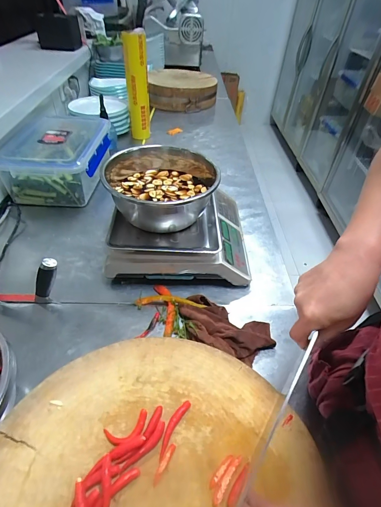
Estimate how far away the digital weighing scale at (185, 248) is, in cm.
73.6
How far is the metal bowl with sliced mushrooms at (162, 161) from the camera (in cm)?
67.1
